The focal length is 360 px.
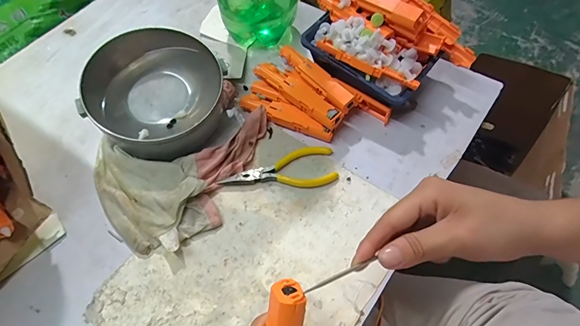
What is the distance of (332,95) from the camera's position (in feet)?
1.31

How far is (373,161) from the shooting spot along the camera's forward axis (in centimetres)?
39.5

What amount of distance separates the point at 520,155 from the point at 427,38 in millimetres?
875

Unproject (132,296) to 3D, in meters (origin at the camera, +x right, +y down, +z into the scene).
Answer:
(-0.148, 0.125, 0.335)

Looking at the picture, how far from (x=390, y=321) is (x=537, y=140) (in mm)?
831

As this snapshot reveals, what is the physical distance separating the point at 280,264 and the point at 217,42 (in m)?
0.33

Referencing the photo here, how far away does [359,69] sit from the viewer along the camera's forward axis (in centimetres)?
38.8

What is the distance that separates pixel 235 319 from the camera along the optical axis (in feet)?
1.04

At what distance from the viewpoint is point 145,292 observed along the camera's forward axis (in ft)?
1.11

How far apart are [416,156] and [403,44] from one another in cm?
12.7

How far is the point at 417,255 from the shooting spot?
237 mm

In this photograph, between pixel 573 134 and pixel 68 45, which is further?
pixel 573 134

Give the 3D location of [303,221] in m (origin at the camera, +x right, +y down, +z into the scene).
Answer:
(0.013, 0.060, 0.363)

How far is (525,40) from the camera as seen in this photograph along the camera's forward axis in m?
1.27

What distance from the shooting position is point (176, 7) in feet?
1.80

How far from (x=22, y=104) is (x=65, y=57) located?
91mm

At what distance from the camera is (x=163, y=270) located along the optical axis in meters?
0.35

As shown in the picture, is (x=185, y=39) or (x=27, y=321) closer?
(x=27, y=321)

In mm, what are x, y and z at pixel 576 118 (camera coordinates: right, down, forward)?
(916, -143, 1139)

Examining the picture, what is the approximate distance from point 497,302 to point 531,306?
0.105 ft

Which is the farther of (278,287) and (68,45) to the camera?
(68,45)

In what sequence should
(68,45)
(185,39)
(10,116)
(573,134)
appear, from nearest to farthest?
(185,39)
(10,116)
(68,45)
(573,134)

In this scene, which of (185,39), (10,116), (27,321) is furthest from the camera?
(10,116)
